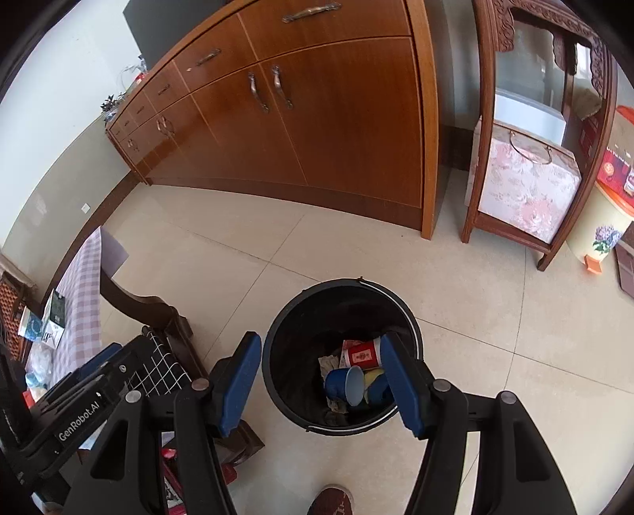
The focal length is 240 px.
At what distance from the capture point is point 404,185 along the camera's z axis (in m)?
0.58

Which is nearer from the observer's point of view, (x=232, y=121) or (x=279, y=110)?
(x=279, y=110)

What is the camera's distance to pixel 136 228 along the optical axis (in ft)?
4.38

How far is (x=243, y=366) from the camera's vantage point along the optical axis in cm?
9.3

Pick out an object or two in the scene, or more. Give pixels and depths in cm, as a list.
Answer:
- black bin [277,356]: 37.5 cm

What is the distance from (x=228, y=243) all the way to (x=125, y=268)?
2.676 feet

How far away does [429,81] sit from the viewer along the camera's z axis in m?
0.31

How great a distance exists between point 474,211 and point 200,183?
1327 mm

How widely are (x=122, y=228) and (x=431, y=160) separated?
212.0cm

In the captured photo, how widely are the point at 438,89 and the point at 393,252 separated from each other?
0.46 m

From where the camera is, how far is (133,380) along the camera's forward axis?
1.655ft

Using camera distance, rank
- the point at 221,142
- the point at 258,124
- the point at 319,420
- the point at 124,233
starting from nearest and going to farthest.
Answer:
the point at 319,420 < the point at 258,124 < the point at 221,142 < the point at 124,233

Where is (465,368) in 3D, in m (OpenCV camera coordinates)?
(0.337, 0.222, 0.460)

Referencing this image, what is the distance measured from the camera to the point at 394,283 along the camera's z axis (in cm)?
63.1

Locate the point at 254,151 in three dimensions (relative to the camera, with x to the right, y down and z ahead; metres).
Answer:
(-0.225, -0.424, 0.751)

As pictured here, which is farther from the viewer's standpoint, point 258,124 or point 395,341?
point 258,124

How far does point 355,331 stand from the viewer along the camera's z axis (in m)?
0.53

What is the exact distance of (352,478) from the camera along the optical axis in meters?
0.39
